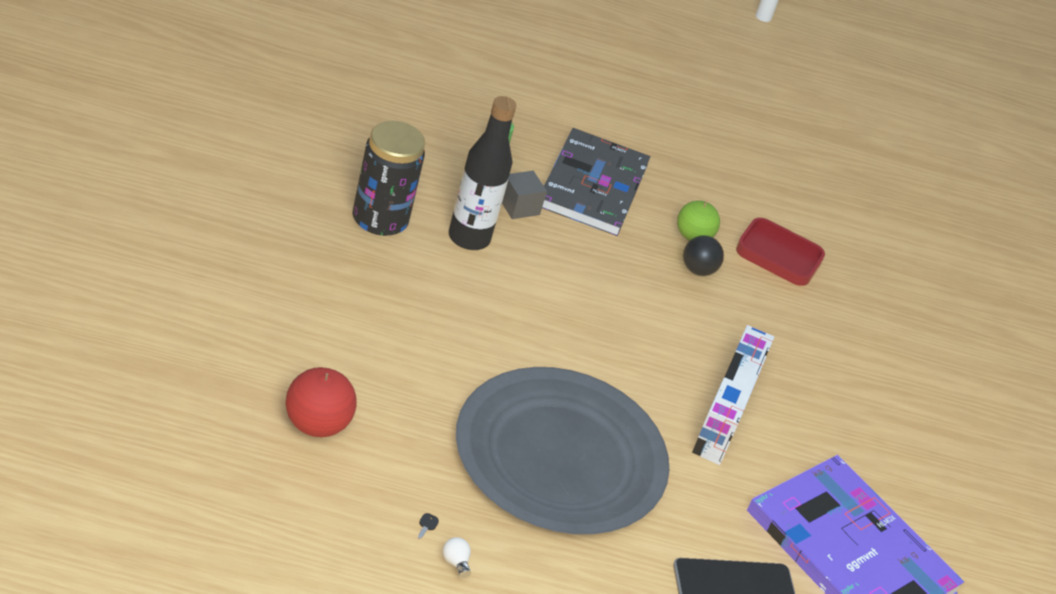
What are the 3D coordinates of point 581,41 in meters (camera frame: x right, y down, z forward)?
(0.084, -0.401, 2.881)

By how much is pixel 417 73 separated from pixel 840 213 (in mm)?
660

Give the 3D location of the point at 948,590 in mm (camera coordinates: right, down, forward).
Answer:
(503, 351, 2193)

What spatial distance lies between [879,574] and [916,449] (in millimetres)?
256

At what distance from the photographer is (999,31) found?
10.424ft

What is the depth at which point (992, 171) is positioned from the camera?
2.874 meters

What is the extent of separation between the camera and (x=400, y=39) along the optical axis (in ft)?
9.125

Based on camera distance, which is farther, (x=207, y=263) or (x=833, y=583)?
(x=207, y=263)

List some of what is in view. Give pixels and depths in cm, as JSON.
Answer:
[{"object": "tray", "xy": [780, 251], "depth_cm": 261.3}, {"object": "key", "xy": [427, 523], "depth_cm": 211.6}]

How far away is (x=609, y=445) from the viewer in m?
2.266

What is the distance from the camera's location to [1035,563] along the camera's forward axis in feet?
7.507

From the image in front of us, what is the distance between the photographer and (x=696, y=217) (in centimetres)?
255.1

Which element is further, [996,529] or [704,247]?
[704,247]

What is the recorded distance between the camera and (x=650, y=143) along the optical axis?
8.959 ft

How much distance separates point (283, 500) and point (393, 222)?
19.05 inches

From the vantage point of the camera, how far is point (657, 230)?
259.0 centimetres

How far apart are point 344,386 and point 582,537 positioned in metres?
0.332

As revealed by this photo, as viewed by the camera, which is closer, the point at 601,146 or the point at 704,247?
the point at 704,247
